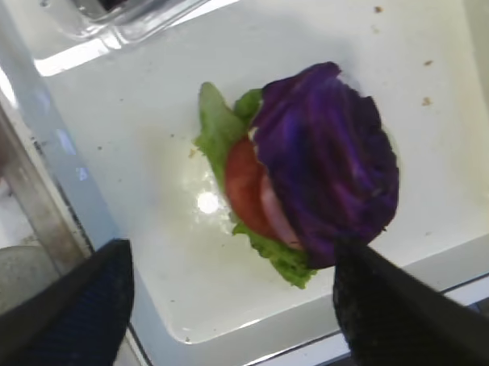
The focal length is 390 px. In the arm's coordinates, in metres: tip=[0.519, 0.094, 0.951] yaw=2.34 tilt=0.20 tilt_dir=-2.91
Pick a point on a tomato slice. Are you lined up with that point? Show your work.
Tomato slice: at (243, 188)
Spot straight below the gripper: (211, 183)
Offset right in the picture ≈ 0.014 m
Offset up in the picture ≈ 0.006 m
Picture right, in the arm's axes = (cos(yaw), sin(yaw)) = (cos(2.34), sin(2.34)) = (-0.696, 0.718)
Picture up, in the arm's axes = (-sin(yaw), cos(yaw)) = (-0.718, -0.696)
Move = offset right · picture right + offset up · picture up = 0.014 · (-0.696, 0.718) + 0.006 · (-0.718, -0.696) = (-0.014, 0.006) m
New position = tip + move = (0.519, 0.094) + (-0.014, 0.006) = (0.505, 0.100) m
Distance to move = √((-0.014)² + 0.006²) = 0.015 m
Lined up (within 0.02 m)? 0.015 < 0.02, so yes
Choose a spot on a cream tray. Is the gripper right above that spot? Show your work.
Cream tray: at (175, 267)
Spot straight below the gripper: (211, 183)
Offset right in the picture ≈ -0.023 m
Offset up in the picture ≈ -0.053 m
Picture right, in the arm's axes = (cos(yaw), sin(yaw)) = (cos(2.34), sin(2.34)) = (-0.696, 0.718)
Picture up, in the arm's axes = (-sin(yaw), cos(yaw)) = (-0.718, -0.696)
Move = offset right · picture right + offset up · picture up = -0.023 · (-0.696, 0.718) + (-0.053) · (-0.718, -0.696) = (0.054, 0.020) m
New position = tip + move = (0.519, 0.094) + (0.054, 0.020) = (0.573, 0.114) m
Distance to move = √(0.054² + 0.020²) = 0.058 m
Lined up (within 0.02 m)? 0.058 ≥ 0.02, so no
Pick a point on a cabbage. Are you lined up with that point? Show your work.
Cabbage: at (328, 161)
Spot straight below the gripper: (211, 183)
Offset right in the picture ≈ 0.050 m
Offset up in the picture ≈ 0.021 m
Picture right, in the arm's axes = (cos(yaw), sin(yaw)) = (cos(2.34), sin(2.34)) = (-0.696, 0.718)
Picture up, in the arm's axes = (-sin(yaw), cos(yaw)) = (-0.718, -0.696)
Move = offset right · picture right + offset up · picture up = 0.050 · (-0.696, 0.718) + 0.021 · (-0.718, -0.696) = (-0.050, 0.021) m
New position = tip + move = (0.519, 0.094) + (-0.050, 0.021) = (0.469, 0.115) m
Distance to move = √((-0.050)² + 0.021²) = 0.054 m
Lined up (within 0.02 m)? 0.054 ≥ 0.02, so no
